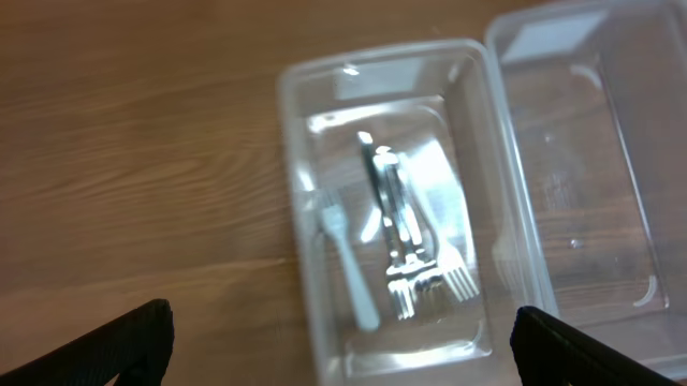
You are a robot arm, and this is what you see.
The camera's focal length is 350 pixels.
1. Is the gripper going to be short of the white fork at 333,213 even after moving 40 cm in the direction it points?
nope
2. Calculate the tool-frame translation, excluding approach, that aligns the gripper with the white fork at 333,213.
0.013 m to the left, 0.114 m down
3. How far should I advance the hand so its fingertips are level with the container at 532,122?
0.322 m
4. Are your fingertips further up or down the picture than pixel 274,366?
up
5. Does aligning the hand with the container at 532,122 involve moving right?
yep
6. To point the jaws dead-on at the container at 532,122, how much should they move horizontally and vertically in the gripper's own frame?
0.214 m to the right, 0.029 m down
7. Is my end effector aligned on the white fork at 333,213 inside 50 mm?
nope
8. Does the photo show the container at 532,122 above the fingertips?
yep
